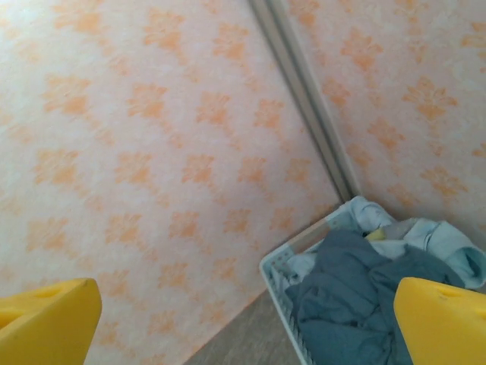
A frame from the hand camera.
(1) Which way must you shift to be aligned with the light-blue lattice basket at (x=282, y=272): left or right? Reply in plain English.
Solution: The side of the gripper that the light-blue lattice basket at (x=282, y=272) is on is the right.
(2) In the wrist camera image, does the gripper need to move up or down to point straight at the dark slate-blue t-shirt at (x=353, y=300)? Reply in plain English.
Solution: Pointing the TCP at the dark slate-blue t-shirt at (x=353, y=300) means moving it in the image down.
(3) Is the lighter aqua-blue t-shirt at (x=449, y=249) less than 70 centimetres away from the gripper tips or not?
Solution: yep
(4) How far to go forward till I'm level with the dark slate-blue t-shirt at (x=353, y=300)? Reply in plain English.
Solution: Along the tool axis, the dark slate-blue t-shirt at (x=353, y=300) sits beyond the tool tip by 22.1 centimetres.
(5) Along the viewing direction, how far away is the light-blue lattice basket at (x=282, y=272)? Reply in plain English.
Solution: The estimated depth of the light-blue lattice basket at (x=282, y=272) from the camera is 50.7 centimetres.
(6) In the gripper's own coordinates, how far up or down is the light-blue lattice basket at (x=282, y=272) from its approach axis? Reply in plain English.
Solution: The up/down offset of the light-blue lattice basket at (x=282, y=272) from the tool axis, in gripper coordinates, is 29.1 centimetres down.
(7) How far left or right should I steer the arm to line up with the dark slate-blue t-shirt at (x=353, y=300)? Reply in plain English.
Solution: The left/right displacement of the dark slate-blue t-shirt at (x=353, y=300) relative to the tool tip is 14.6 centimetres right.
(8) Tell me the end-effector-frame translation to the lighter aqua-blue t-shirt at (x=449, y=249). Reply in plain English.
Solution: The TCP reaches the lighter aqua-blue t-shirt at (x=449, y=249) after a tool-frame translation of 25.8 centimetres right, 17.0 centimetres down and 22.8 centimetres forward.
